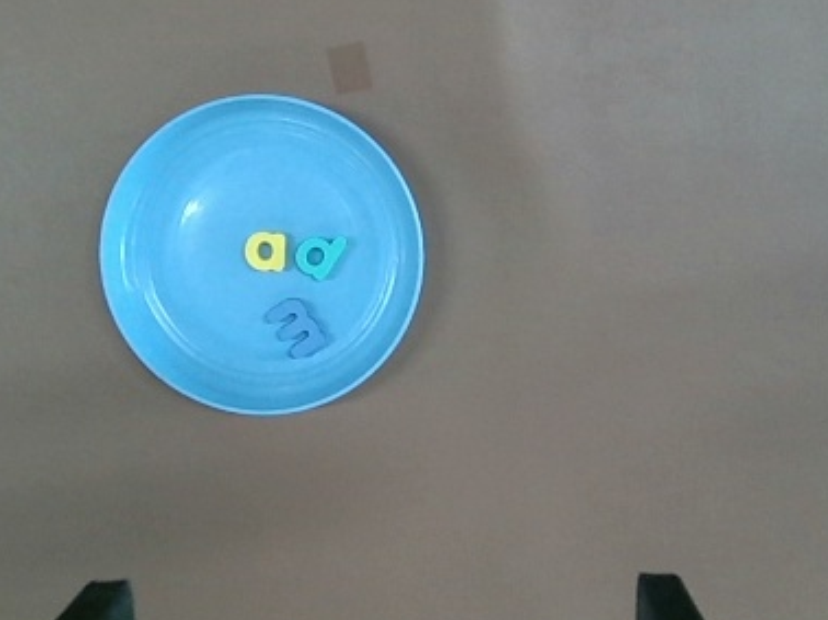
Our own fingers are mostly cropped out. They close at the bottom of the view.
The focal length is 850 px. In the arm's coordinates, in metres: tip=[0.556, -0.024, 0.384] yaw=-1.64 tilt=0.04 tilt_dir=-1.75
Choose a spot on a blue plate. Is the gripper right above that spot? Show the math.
Blue plate: at (257, 323)
Where the gripper would land: (406, 318)
Offset right in the picture ≈ -0.096 m
Offset up in the picture ≈ -0.003 m
Picture right, in the arm's axes = (cos(yaw), sin(yaw)) = (cos(-1.64), sin(-1.64)) = (-0.069, -0.998)
Picture up, in the arm's axes = (-sin(yaw), cos(yaw)) = (0.998, -0.069)
Move = offset right × picture right + offset up × picture up = -0.096 × (-0.069, -0.998) + (-0.003) × (0.998, -0.069) = (0.004, 0.096) m
New position = tip + move = (0.556, -0.024) + (0.004, 0.096) = (0.560, 0.072) m
Distance to move = √(0.004² + 0.096²) = 0.096 m
Lined up (within 0.02 m)? 0.096 ≥ 0.02, so no
